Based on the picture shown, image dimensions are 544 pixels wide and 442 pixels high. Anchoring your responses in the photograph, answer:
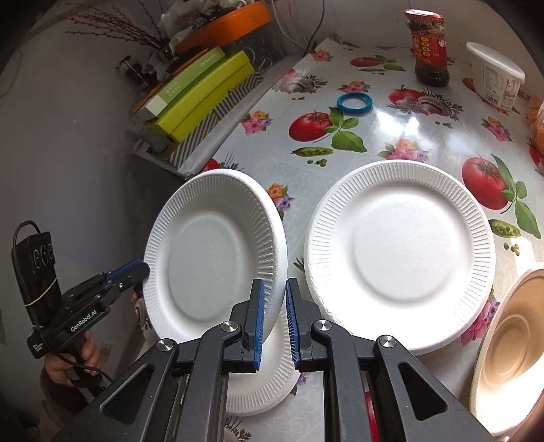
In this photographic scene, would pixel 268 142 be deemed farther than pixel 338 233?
Yes

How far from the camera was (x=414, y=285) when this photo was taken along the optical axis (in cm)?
13.5

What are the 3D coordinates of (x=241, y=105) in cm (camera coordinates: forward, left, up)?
(41.8, 7.0, 29.1)

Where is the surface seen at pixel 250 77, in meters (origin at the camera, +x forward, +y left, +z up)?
(0.413, 0.054, 0.380)

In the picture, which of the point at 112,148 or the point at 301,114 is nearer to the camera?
the point at 301,114

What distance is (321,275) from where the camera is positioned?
0.16 metres

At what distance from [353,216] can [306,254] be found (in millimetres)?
57

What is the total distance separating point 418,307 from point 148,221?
1.20m

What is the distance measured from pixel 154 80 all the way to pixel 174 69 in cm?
42.0

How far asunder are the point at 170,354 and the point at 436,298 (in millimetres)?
178

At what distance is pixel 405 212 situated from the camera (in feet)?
0.53

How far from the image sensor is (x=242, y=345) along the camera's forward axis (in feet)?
0.24

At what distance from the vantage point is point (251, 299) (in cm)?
10.1

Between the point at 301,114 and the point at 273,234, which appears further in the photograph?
the point at 301,114

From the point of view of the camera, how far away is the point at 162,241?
202mm

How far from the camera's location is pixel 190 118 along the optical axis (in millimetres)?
373

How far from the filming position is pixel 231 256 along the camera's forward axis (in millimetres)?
162

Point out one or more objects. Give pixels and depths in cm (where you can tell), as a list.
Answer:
- sauce jar (429,48)
- white tub (495,75)
- larger white plate (401,252): 15.2 cm
- table (374,119): 22.6 cm
- blue ring (354,103)
